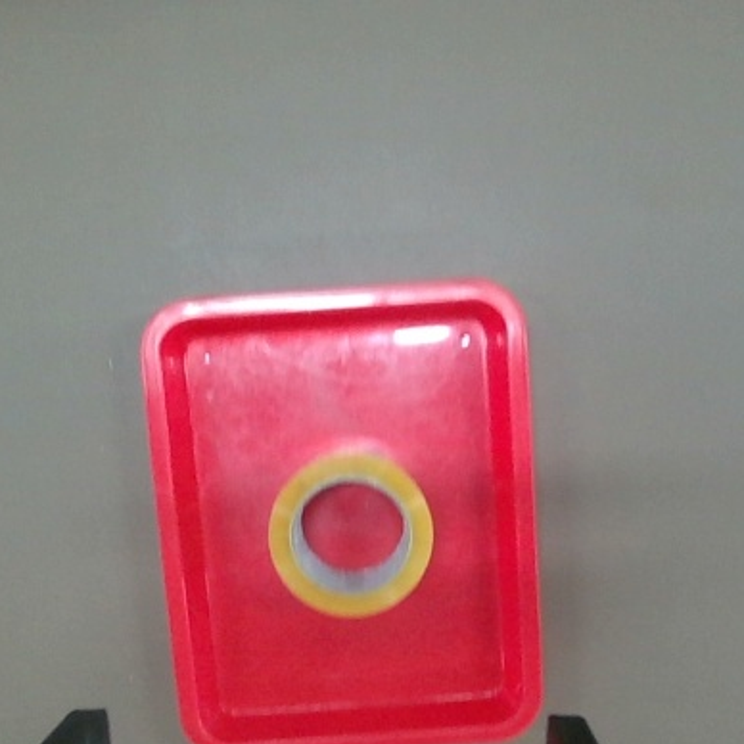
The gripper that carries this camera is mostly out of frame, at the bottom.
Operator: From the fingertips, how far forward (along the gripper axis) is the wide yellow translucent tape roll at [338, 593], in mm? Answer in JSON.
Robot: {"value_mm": 341}
